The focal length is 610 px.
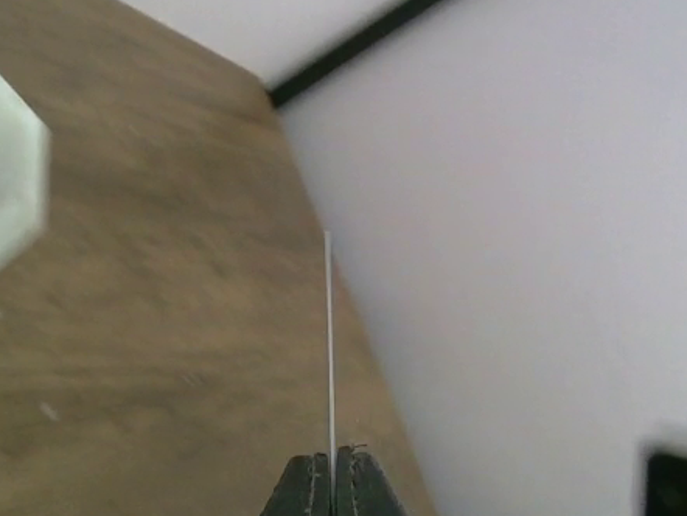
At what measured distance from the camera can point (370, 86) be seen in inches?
32.73

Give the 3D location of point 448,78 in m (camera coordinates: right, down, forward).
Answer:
(0.134, -0.229, 0.785)

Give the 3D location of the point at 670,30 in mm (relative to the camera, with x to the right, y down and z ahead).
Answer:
(361, -251, 679)

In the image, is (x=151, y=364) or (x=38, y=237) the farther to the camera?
(x=151, y=364)

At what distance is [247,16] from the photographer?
0.710m

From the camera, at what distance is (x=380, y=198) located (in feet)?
2.664

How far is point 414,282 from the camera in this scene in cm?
78.3

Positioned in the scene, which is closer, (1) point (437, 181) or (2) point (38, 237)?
(2) point (38, 237)

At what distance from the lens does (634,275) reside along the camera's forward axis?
2.221ft

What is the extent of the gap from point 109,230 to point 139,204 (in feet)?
0.168

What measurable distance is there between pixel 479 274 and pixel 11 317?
0.542 meters

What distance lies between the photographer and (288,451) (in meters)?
0.510

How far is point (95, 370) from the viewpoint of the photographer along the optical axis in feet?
1.228

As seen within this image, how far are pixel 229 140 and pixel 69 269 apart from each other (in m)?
0.315

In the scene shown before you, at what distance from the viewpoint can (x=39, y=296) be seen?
1.191 ft

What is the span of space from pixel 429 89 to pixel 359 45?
0.114 metres

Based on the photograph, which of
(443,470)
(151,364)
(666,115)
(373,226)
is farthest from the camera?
(373,226)

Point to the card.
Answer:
[330,341]
